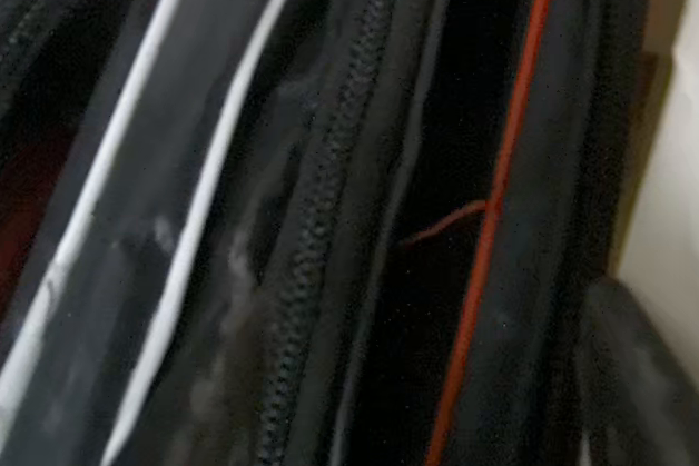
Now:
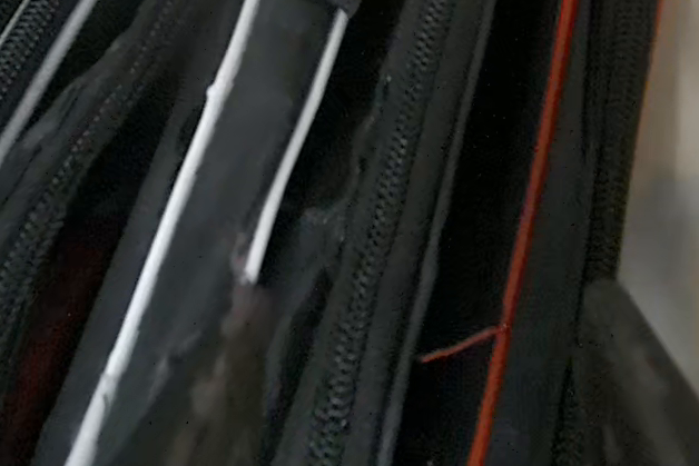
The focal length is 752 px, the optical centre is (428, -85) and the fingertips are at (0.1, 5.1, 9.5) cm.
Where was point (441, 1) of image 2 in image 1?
out of view
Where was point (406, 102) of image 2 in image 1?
out of view
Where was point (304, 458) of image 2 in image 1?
[267, 346]
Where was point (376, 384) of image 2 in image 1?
[350, 262]
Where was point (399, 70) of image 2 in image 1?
out of view
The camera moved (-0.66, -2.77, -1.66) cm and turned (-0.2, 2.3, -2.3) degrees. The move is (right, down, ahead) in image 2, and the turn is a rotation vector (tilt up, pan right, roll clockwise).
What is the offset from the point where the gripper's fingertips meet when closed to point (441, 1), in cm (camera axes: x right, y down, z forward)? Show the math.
In image 1: out of view, so can't triangulate
Estimated depth ≈ 15.9 cm
Right of the camera = (x - centre x) * depth / focal length = (441 - 428) * 15.9 / 752 = 0.3 cm
Down from the camera = (y - centre y) * depth / focal length = (1 - (-85)) * 15.9 / 752 = 1.8 cm
Offset = (right, down, depth) - fingertips = (0.3, 1.8, 15.9) - (0.1, 5.1, 9.5) = (0.2, -3.3, 6.4) cm
Between the fingers? no
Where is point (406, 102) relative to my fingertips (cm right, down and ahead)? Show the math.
In image 1: out of view, so can't triangulate
Estimated depth ≈ 15.2 cm
Right of the camera ≈ -0.4 cm
Down from the camera ≈ 3.5 cm
Offset = (right, down, depth) - fingertips = (-0.4, 3.5, 15.2) - (0.1, 5.1, 9.5) = (-0.5, -1.6, 5.7) cm
Between the fingers? no
